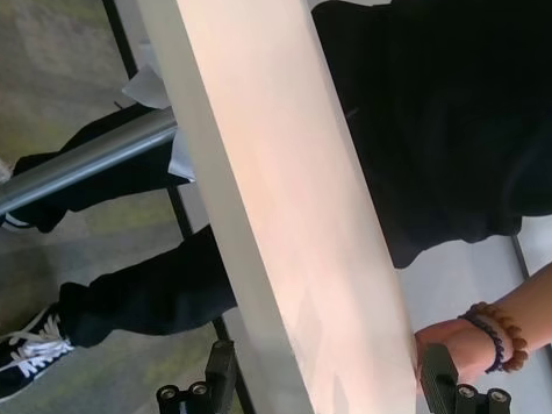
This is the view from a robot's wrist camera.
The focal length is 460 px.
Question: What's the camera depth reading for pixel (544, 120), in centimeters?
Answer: 46.7 cm

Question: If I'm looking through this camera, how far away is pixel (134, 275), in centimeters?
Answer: 84.0 cm

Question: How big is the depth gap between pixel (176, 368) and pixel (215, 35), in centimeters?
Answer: 114.7 cm

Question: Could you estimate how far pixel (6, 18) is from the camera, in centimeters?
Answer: 119.1 cm

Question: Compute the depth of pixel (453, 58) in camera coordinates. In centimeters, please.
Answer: 51.0 cm

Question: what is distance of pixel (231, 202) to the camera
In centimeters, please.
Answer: 16.5 cm

